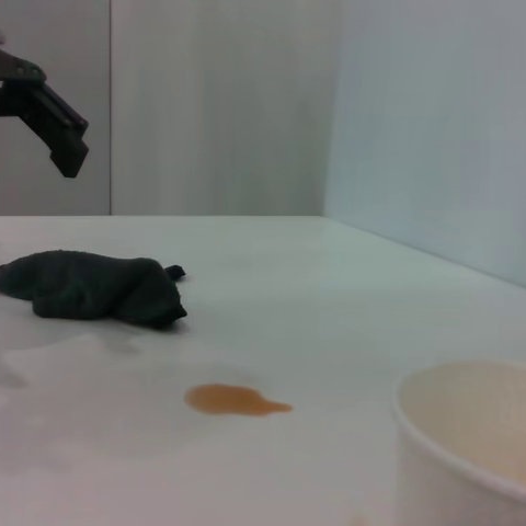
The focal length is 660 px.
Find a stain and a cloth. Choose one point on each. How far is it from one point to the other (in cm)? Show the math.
Stain: at (216, 399), depth ≈ 34.7 cm
Cloth: at (75, 285), depth ≈ 41.6 cm
Difference in the image plane ≈ 11.5 cm
Depth difference = 41.6 − 34.7 = 6.9 cm
Total distance = √(difference in the image plane² + depth difference²) = √(11.5² + 6.9²) = 13.4 cm
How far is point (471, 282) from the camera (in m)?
0.639
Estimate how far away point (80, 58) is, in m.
1.450
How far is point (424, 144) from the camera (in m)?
0.738
